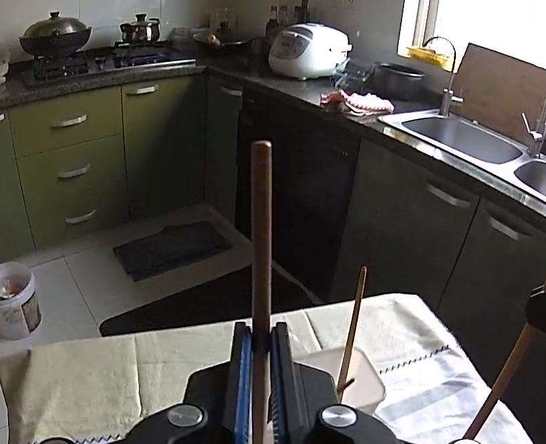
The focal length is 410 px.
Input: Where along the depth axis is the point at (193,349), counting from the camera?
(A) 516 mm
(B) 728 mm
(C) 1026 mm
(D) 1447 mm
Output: (A)
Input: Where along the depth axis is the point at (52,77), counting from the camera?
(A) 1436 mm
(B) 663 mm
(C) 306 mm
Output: (A)
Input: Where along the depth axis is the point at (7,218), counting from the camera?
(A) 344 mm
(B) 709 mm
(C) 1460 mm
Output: (C)
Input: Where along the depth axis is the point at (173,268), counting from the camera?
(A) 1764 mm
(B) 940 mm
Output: (A)
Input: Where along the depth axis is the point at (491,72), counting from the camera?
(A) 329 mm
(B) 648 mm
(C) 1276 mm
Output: (C)
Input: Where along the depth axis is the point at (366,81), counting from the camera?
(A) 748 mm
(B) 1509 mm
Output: (B)
